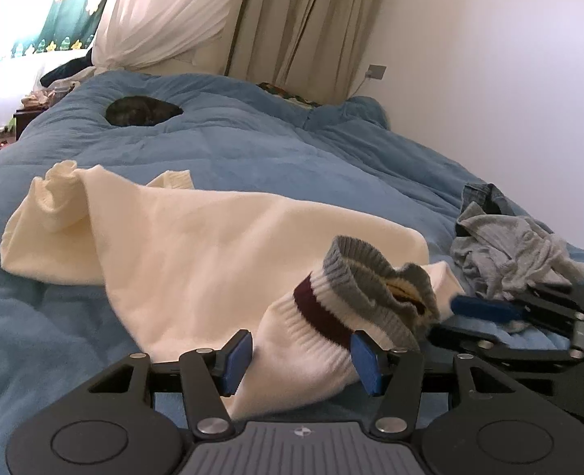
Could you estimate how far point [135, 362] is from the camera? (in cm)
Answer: It's roughly 8.5cm from the lens.
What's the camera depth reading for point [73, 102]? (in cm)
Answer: Roughly 88.4cm from the viewpoint.
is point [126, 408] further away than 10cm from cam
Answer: no
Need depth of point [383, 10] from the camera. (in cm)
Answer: Roughly 136.0cm.
